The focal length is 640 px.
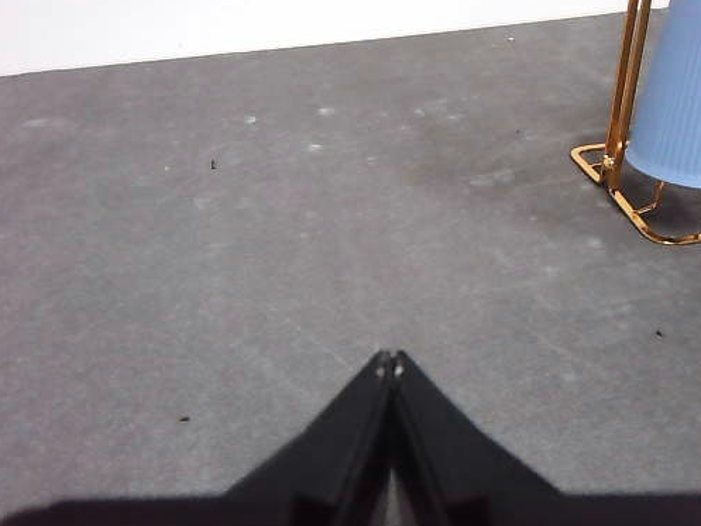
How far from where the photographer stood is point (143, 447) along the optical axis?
0.272 meters

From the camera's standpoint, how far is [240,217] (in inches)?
16.37

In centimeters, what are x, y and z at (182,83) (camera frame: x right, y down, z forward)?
(-16.4, -17.6, 63.4)

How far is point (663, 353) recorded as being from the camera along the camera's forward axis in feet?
0.945

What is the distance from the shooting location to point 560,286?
0.333 metres

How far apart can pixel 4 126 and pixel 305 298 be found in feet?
1.267

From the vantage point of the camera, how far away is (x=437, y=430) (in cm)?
9.5

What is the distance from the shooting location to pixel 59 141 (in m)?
0.537

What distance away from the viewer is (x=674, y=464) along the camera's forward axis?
241 millimetres

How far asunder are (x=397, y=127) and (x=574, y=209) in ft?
0.581

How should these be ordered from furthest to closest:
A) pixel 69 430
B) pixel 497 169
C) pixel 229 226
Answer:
1. pixel 497 169
2. pixel 229 226
3. pixel 69 430

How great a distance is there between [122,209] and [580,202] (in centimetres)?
30.0

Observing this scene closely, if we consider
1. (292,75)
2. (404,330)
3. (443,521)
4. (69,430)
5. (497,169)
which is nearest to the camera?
(443,521)

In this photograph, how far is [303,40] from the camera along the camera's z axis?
0.719m

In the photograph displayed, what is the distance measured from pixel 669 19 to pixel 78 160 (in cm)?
41.8

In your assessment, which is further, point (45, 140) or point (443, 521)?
point (45, 140)

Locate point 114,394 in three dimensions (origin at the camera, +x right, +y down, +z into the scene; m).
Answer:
(-0.105, 0.059, 0.298)

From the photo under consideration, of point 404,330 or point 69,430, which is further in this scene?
point 404,330

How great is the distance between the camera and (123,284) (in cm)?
36.6

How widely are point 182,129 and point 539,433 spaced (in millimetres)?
400

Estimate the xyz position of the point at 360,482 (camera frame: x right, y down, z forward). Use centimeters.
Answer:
(0.1, 3.1, 9.3)

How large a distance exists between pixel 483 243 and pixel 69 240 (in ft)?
0.829

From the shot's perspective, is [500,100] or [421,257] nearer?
[421,257]
